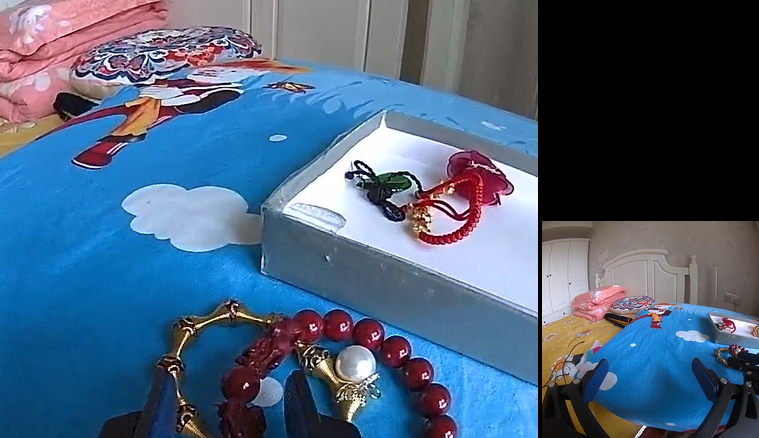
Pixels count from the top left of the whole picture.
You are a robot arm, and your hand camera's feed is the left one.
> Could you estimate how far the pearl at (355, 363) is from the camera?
~0.135 metres
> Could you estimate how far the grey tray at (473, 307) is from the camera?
~0.138 metres
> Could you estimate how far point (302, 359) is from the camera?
~0.142 metres
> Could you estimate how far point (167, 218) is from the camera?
~0.224 metres
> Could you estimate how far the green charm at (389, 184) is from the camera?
~0.245 metres
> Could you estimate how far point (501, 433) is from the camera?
~0.121 metres
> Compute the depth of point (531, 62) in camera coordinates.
~0.689 metres
